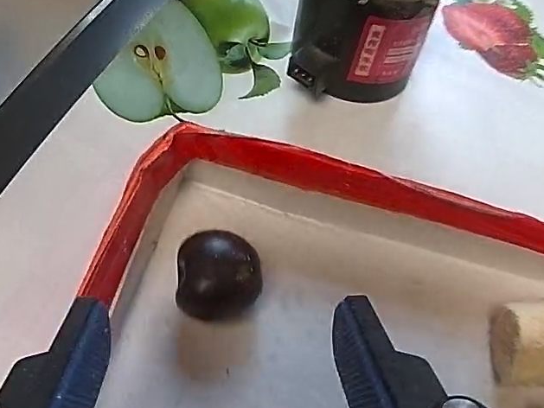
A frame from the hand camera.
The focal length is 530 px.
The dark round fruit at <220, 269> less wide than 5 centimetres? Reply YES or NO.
YES.
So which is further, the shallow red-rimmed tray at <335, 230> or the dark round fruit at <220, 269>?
shallow red-rimmed tray
